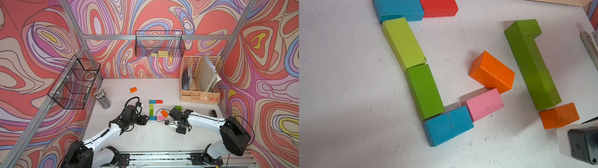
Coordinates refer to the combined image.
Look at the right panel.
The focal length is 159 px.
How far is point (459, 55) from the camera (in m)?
0.243
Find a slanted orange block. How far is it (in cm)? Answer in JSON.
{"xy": [492, 72], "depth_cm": 22.3}
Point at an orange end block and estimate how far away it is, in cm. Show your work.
Location: (559, 116)
Opposite edges: (542, 121), (577, 111)
Size in the image = √((577 − 542)² + (121 − 111)²) = 36 px
Physical size ≈ 6.0 cm
Depth = focal length × physical size ÷ size in the image = 159 × 6.0 ÷ 36 = 26.5 cm
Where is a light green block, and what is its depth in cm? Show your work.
Location: (404, 45)
Opposite edges: (391, 19), (414, 65)
Size in the image = √((414 − 391)² + (65 − 19)²) = 51 px
Physical size ≈ 6.1 cm
Depth = focal length × physical size ÷ size in the image = 159 × 6.1 ÷ 51 = 19.0 cm
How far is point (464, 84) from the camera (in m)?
0.234
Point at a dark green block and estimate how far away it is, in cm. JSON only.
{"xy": [425, 91], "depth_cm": 18.9}
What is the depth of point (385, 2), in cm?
19.6
